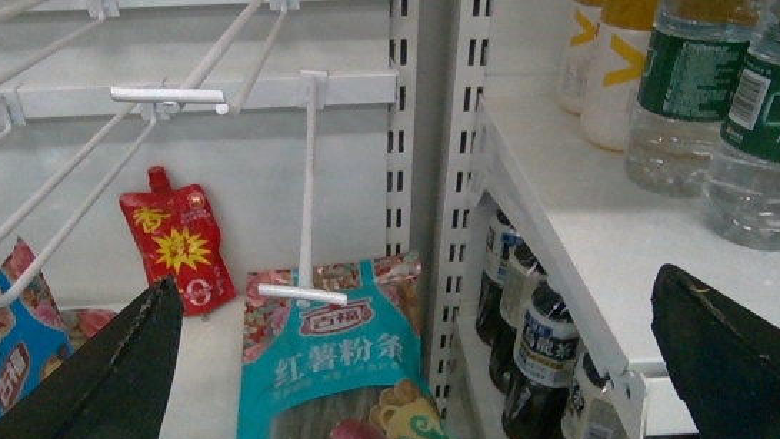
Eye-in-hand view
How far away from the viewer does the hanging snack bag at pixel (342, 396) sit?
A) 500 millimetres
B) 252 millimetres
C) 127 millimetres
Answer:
A) 500 millimetres
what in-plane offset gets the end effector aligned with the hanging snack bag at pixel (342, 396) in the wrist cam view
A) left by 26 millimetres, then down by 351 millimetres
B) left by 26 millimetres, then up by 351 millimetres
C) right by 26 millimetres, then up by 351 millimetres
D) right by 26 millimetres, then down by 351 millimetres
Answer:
A) left by 26 millimetres, then down by 351 millimetres
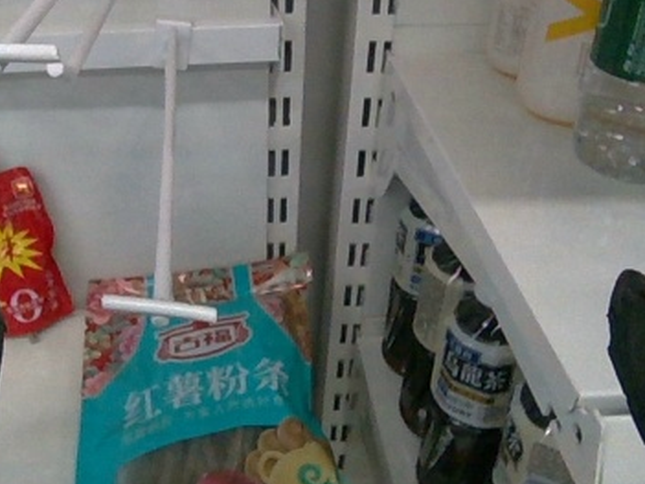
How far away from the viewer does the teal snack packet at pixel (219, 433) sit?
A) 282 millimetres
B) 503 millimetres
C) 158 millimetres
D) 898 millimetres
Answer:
B) 503 millimetres
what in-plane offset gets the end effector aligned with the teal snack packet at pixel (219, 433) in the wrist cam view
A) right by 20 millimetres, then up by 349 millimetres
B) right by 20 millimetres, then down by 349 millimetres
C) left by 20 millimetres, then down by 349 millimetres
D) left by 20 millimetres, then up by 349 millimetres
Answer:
C) left by 20 millimetres, then down by 349 millimetres
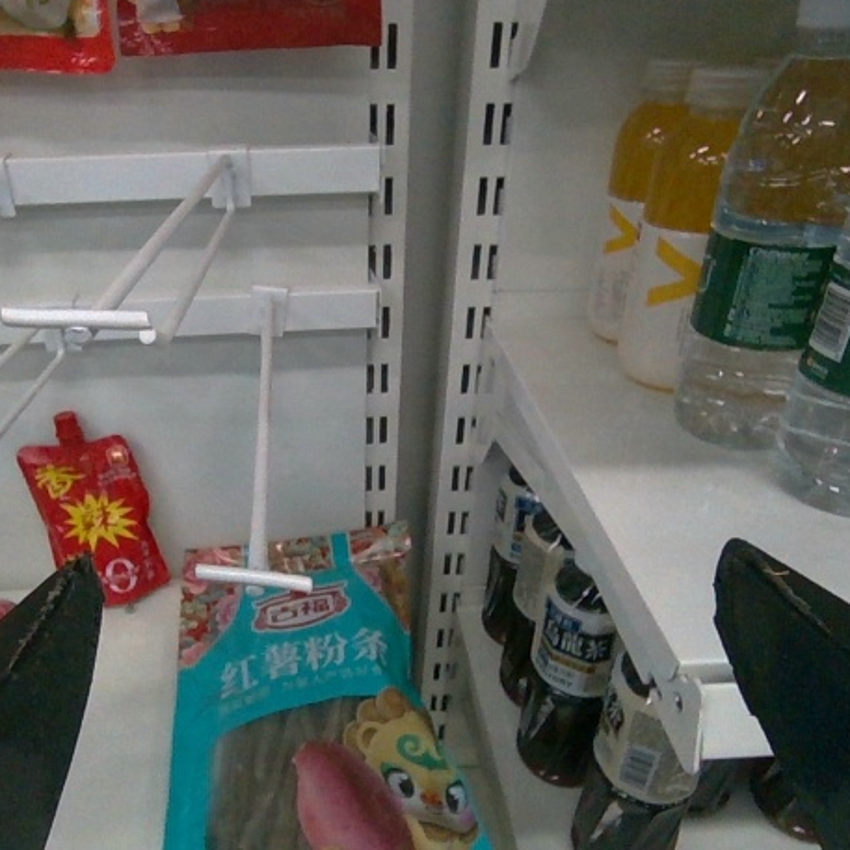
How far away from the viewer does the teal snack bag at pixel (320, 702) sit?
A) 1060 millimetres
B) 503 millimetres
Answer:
B) 503 millimetres
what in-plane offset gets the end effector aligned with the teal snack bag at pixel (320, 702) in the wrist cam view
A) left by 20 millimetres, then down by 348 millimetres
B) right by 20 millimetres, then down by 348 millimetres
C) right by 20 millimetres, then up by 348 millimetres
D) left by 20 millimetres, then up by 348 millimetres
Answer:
A) left by 20 millimetres, then down by 348 millimetres
